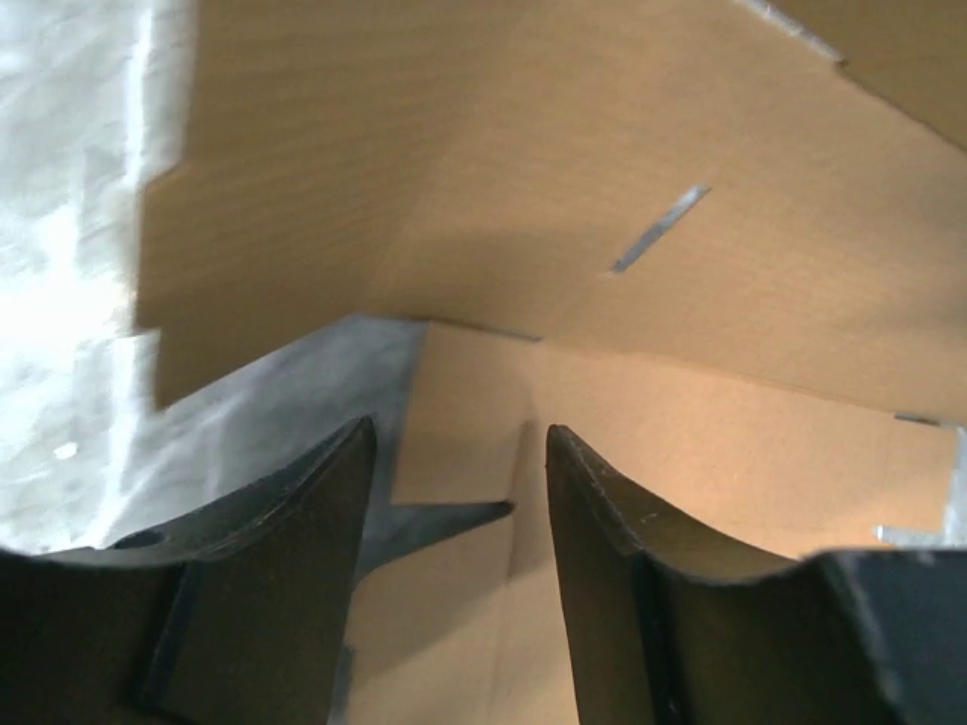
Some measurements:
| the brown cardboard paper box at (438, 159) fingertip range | 0.069 m. |
